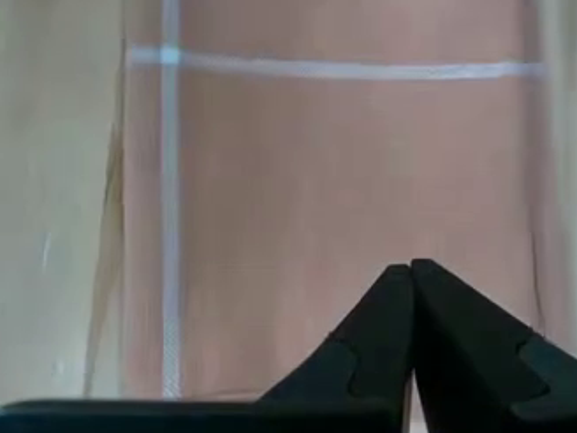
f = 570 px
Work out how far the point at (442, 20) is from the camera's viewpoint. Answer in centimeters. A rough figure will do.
roughly 26 centimeters
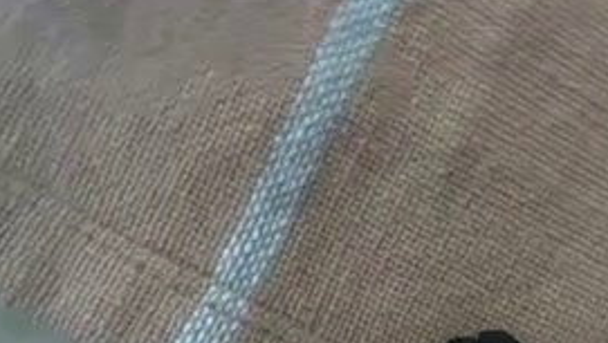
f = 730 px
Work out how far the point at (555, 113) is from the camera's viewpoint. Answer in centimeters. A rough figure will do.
roughly 11 centimeters
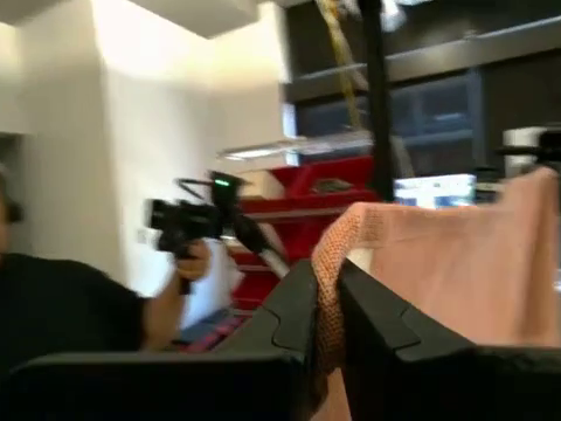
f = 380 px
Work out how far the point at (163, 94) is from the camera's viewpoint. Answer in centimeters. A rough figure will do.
roughly 265 centimeters
